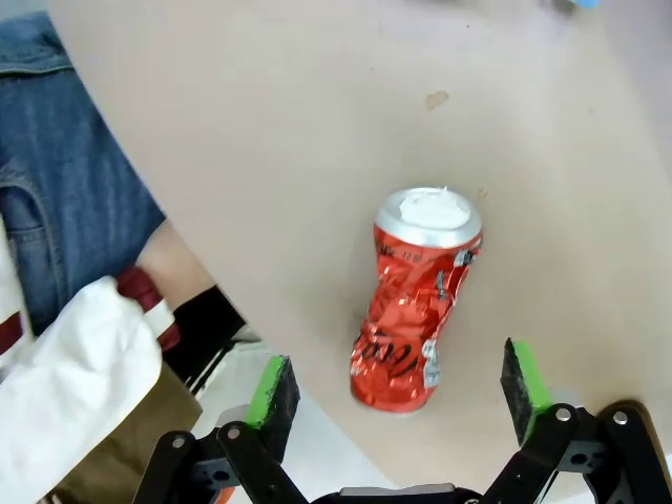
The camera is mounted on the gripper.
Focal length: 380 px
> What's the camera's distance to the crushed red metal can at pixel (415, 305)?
18.3 cm
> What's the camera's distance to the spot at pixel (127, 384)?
30.2 cm
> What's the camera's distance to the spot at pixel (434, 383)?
20.7 cm
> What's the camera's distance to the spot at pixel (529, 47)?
15.2 cm
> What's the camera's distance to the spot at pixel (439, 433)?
27.4 cm
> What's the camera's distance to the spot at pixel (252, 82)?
19.5 cm
